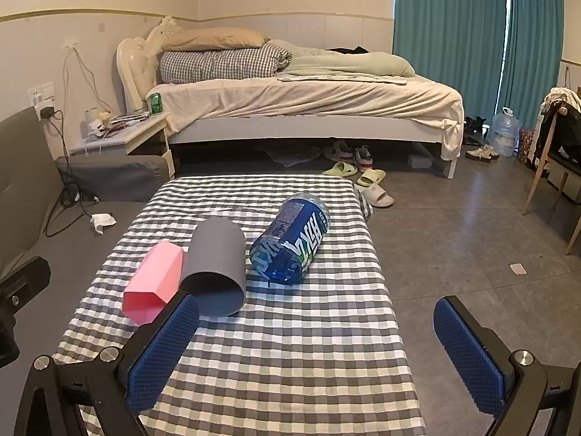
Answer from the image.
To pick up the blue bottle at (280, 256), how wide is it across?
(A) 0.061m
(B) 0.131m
(A) 0.061m
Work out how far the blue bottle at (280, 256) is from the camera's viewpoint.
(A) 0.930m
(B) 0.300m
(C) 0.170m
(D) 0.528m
(B) 0.300m
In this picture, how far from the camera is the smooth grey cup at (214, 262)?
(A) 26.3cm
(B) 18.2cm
(A) 26.3cm
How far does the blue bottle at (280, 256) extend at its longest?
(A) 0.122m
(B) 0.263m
(A) 0.122m
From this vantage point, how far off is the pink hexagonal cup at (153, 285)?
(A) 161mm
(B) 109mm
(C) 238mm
(C) 238mm
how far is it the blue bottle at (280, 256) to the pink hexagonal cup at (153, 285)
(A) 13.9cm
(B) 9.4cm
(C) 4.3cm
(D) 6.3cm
(A) 13.9cm
